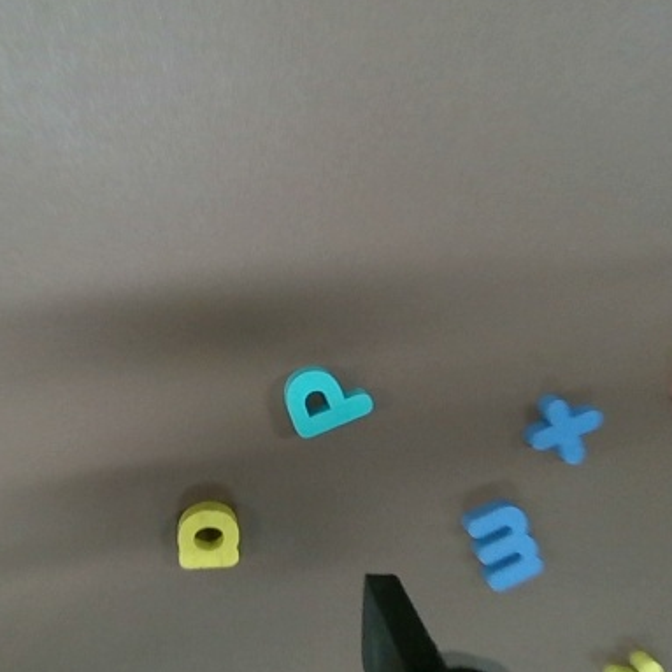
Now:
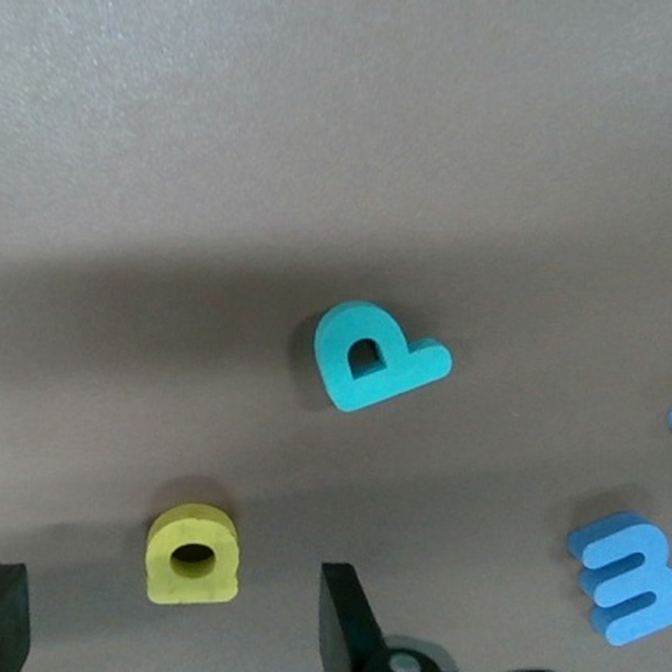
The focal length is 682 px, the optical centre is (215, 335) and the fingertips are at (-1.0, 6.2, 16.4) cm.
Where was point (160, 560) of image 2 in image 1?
[187, 539]
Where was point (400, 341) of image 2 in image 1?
[339, 392]
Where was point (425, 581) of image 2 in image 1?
[365, 551]
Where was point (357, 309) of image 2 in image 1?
[311, 372]
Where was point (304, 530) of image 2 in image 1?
[282, 516]
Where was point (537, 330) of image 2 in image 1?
[429, 380]
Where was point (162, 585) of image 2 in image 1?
[188, 555]
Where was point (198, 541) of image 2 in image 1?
[212, 526]
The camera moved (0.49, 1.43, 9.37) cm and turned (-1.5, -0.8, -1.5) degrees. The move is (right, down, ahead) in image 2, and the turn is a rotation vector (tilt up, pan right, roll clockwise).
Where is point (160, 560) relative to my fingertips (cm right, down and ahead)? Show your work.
Same point in image 1: (187, 539)
Lens distortion: small
Without the rotation = (187, 539) rotated by (1.5, 0.8, 1.5) degrees = (192, 519)
Shift in y = 519 - 560 = -41 px
Pixels from centre = 519 - 335 = 184 px
Depth = (focal length * move down - pixels from centre * move ahead) / shift = (682 * 1.43 - 184 * 9.37) / (-41) = (975.26 - 1724.08) / (-41) = -748.82 / (-41) = 18.3 cm
Right of the camera = (x - centre x) * depth / focal length = (160 - 215) * 18.3 / 682 = -1.5 cm
Down from the camera = (y - centre y) * depth / focal length = (560 - 335) * 18.3 / 682 = 6.0 cm
Offset = (right, down, depth) - fingertips = (-1.5, 6.0, 18.3) - (-1.0, 6.2, 16.4) = (-0.5, -0.2, 1.9) cm
Would the fingertips close on that exact spot? no
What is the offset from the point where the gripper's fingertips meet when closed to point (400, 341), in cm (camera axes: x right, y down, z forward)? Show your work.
Same point in image 1: (339, 392)
Lens distortion: small
Without the rotation = (339, 392) rotated by (1.5, 0.8, 1.5) degrees = (347, 378)
Shift in x = 347 - 400 = -53 px
Pixels from centre = 347 - 215 = 132 px
Depth = (focal length * move right - pixels from centre * move ahead) / shift = (682 * 0.49 - 132 * 9.37) / (-53) = (334.18 - 1236.84) / (-53) = -902.66 / (-53) = 17.0 cm
Right of the camera = (x - centre x) * depth / focal length = (400 - 215) * 17.0 / 682 = 4.6 cm
Down from the camera = (y - centre y) * depth / focal length = (341 - 335) * 17.0 / 682 = 0.1 cm
Offset = (right, down, depth) - fingertips = (4.6, 0.1, 17.0) - (-1.0, 6.2, 16.4) = (5.6, -6.1, 0.6) cm
Would the fingertips close on that exact spot? no
